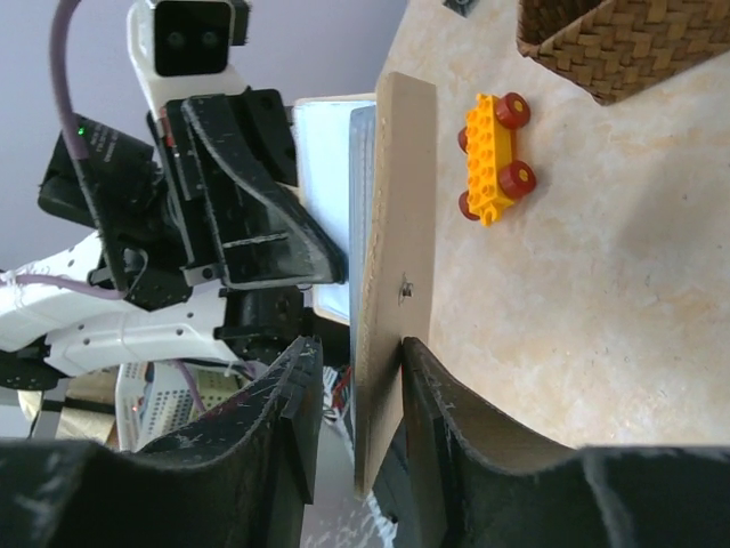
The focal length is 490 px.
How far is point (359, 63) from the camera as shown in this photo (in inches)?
28.69

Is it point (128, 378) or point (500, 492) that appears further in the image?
point (128, 378)

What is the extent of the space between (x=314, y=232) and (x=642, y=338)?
19.5 cm

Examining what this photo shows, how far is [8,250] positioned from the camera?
700 millimetres

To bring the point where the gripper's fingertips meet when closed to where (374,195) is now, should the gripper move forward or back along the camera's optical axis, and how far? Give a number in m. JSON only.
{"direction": "back", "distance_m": 0.021}

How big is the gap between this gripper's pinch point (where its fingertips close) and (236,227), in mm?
135

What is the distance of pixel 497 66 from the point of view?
452mm

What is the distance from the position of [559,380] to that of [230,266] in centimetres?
21.8

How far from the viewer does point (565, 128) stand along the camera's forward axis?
1.188 ft

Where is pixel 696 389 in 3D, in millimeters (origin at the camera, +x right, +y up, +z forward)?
(167, -58, 243)

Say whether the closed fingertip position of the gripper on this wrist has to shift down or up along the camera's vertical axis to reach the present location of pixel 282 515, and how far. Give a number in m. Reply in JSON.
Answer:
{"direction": "down", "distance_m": 0.018}

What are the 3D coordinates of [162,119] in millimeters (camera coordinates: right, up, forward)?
(-103, 79, 252)

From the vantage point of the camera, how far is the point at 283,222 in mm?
232

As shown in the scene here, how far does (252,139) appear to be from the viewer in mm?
260

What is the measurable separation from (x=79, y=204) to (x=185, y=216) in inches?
4.08

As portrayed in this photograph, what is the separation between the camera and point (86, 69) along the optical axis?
0.631 meters

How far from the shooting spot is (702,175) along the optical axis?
26.4cm

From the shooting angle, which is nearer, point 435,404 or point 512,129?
point 435,404

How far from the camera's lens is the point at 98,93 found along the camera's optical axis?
0.646 metres

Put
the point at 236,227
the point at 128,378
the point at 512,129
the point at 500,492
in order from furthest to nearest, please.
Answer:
1. the point at 128,378
2. the point at 512,129
3. the point at 236,227
4. the point at 500,492

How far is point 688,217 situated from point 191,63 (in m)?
0.281

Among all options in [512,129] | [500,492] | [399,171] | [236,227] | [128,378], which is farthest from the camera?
[128,378]

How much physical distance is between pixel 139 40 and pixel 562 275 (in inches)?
11.41

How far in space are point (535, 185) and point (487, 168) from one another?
0.039 m

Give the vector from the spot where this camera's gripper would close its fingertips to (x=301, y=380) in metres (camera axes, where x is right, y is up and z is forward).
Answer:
(-0.012, -0.001, -0.043)

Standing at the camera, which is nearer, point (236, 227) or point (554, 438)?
point (236, 227)

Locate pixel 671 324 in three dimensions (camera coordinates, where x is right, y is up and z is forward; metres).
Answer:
(0.165, -0.027, 0.261)
